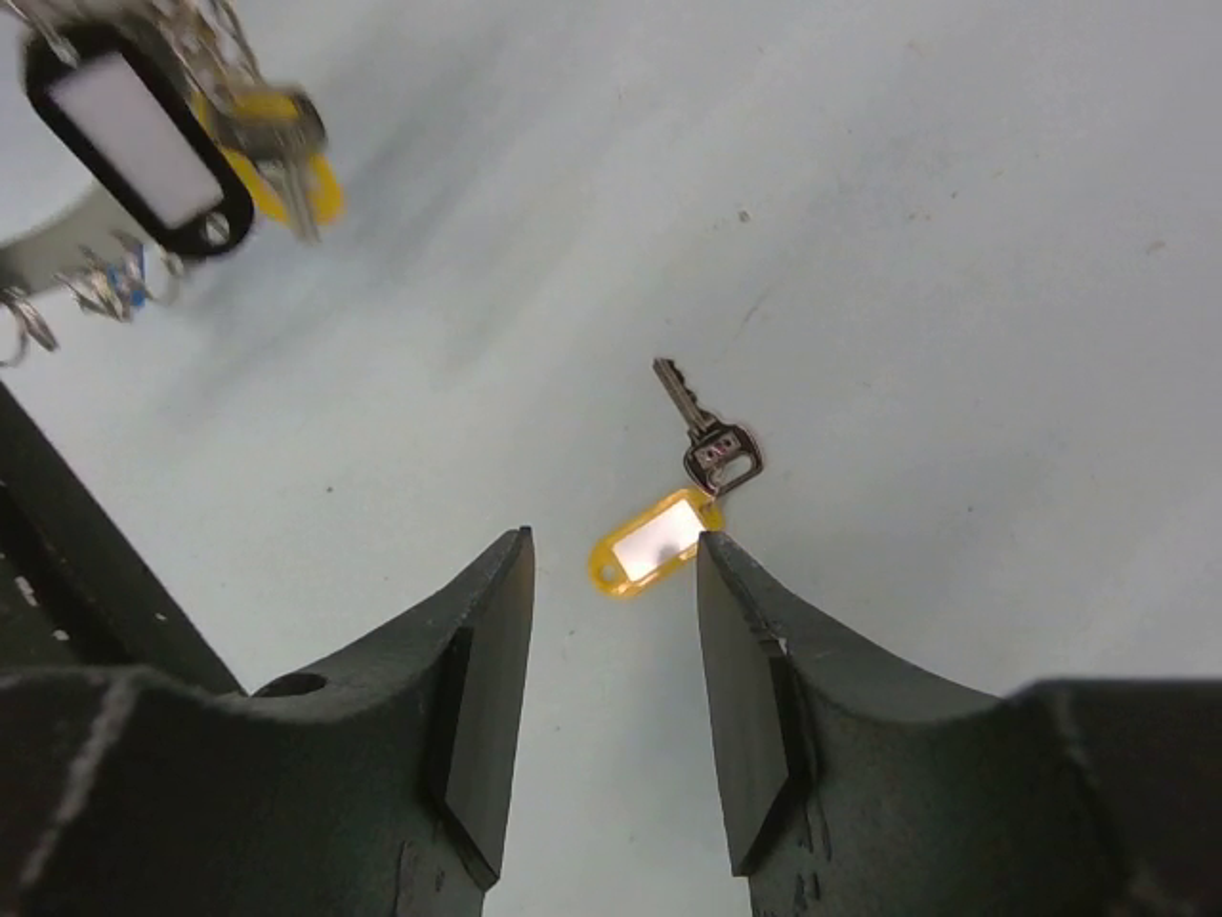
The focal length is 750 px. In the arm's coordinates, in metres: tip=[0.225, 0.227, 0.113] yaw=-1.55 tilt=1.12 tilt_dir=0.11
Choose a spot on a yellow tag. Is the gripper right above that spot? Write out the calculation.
Yellow tag: at (646, 549)
Going straight down, the gripper lands at: (674, 582)
Gap right in the picture ≈ -0.009 m
Gap up in the picture ≈ 0.011 m
Picture right, in the arm's axes = (cos(yaw), sin(yaw)) = (cos(-1.55), sin(-1.55)) = (0.021, -1.000)
Picture up, in the arm's axes = (-sin(yaw), cos(yaw)) = (1.000, 0.021)
Move = gap right * picture right + gap up * picture up = -0.009 * (0.021, -1.000) + 0.011 * (1.000, 0.021) = (0.011, 0.009) m
New position = tip + move = (0.225, 0.227) + (0.011, 0.009) = (0.236, 0.236) m
Length of the move = sqrt(0.011^2 + 0.009^2) = 0.014 m
Lined up (within 0.02 m)? 0.014 < 0.02, so yes
